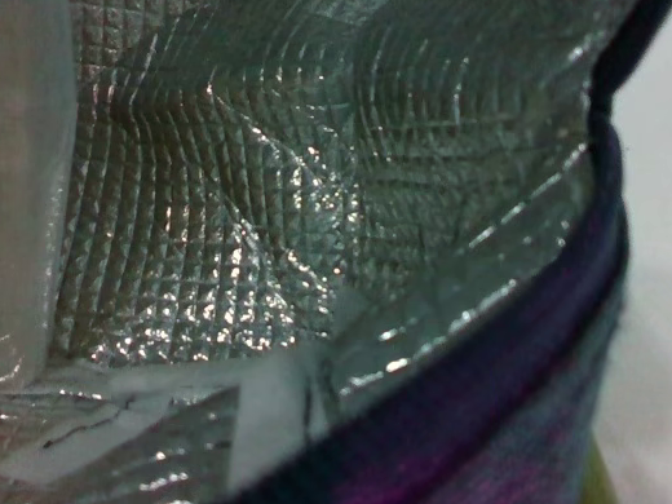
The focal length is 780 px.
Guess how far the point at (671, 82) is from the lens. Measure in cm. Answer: I'd say 24.8 centimetres.
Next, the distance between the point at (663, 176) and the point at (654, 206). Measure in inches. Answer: They're about 0.4 inches apart.
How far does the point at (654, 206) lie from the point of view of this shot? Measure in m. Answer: The depth is 0.236 metres.
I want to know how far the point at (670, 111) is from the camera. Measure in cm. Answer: Estimated at 24.5 centimetres.
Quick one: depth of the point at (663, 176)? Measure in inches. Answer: It's about 9.4 inches away.
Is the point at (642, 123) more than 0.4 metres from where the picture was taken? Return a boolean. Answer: false
